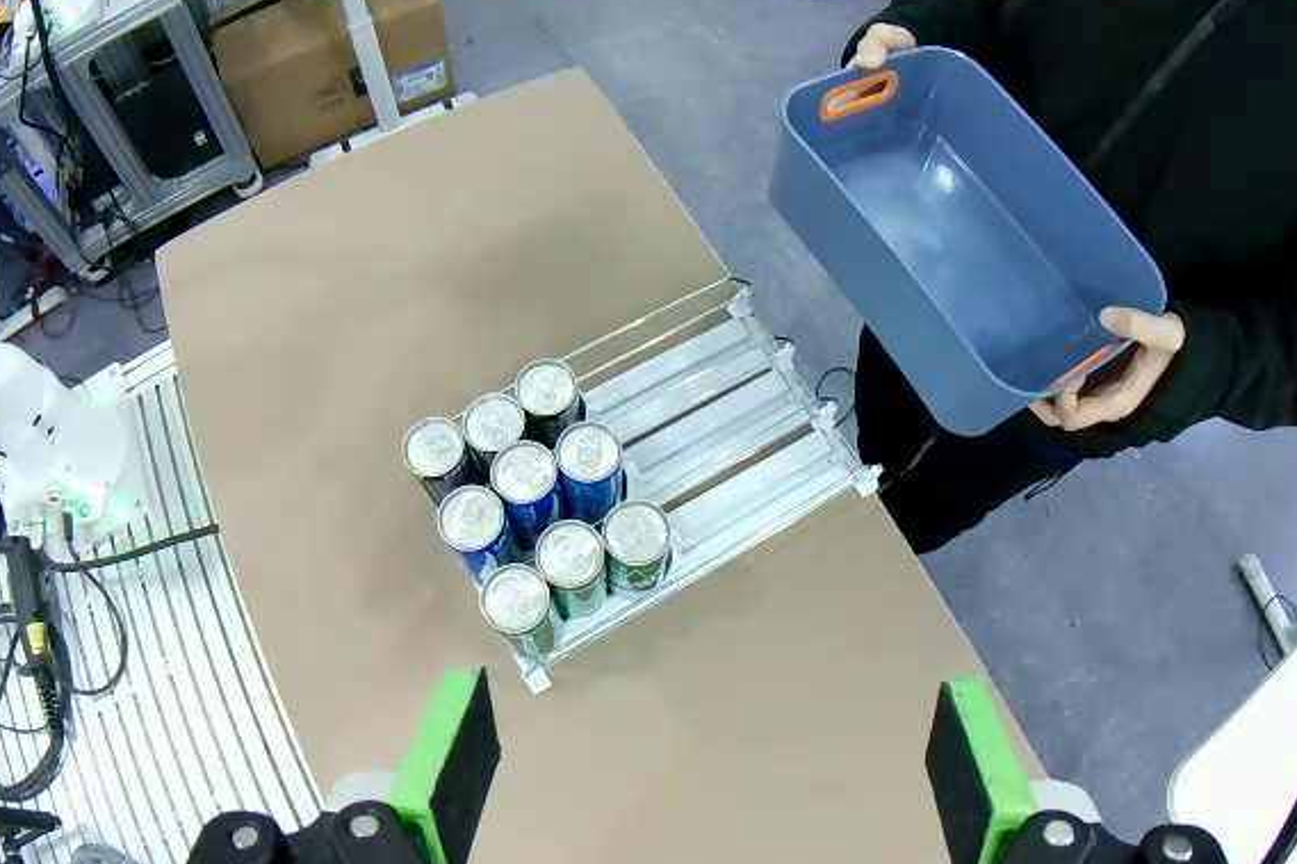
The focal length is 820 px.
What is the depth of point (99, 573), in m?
0.81
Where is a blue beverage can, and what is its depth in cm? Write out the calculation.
Pixel: (591, 454)
Edge pixels: (559, 473), (623, 473)
Size in the image = 623 - 559 = 64 px
True size ~ 4.9 cm
Distance = focal length * true size / size in the image = 820 * 4.9 / 64 = 62.8 cm
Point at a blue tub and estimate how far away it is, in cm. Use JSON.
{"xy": [956, 226], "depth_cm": 62.7}
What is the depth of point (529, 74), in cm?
210.1
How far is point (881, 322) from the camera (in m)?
0.57
